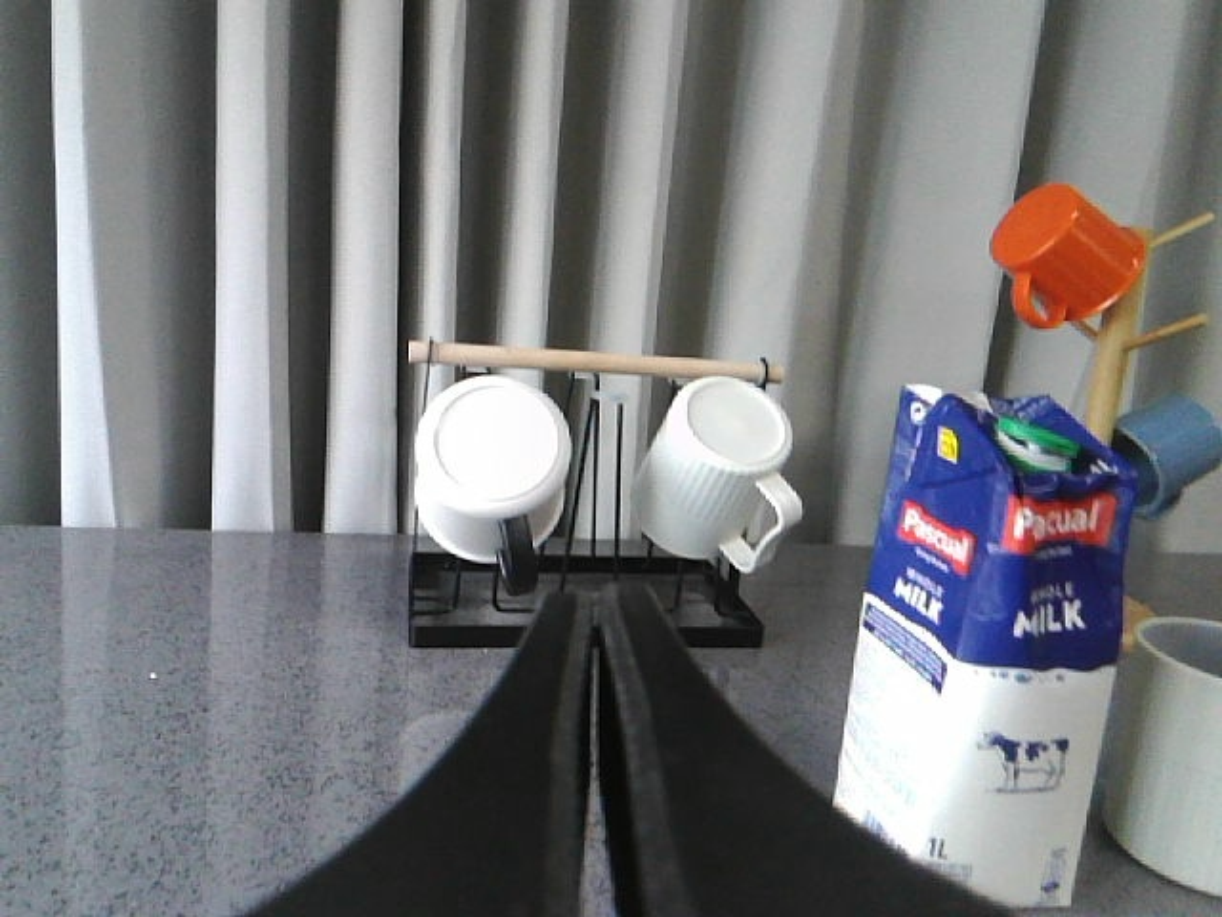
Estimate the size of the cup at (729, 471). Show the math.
Physical size ≈ 11.3 cm
Edges: (687, 557), (768, 396)
Apparent size = √((768 − 687)² + (557 − 396)²) = 180 px
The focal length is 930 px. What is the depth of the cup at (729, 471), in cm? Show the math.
Distance = focal length × physical size / apparent size = 930 × 11.3 / 180 = 58.4 cm
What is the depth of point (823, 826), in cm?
6.7
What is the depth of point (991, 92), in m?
0.750
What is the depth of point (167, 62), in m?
0.664
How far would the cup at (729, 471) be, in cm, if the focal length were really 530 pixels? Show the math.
Distance = focal length × physical size / apparent size = 530 × 11.3 / 180 = 33.3 cm
